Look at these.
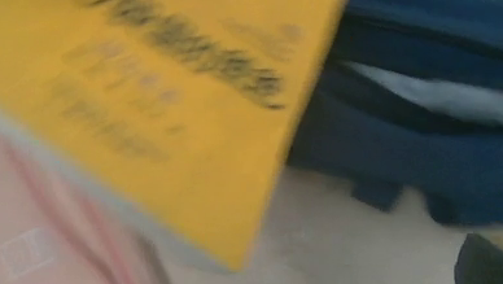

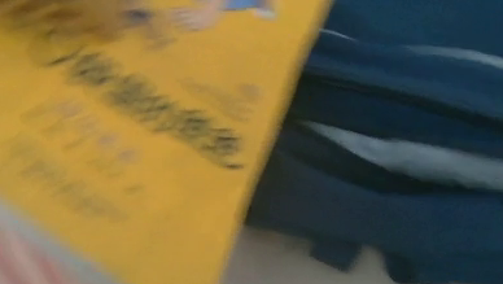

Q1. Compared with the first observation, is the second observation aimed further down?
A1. No.

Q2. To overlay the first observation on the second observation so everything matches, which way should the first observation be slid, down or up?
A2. Down.

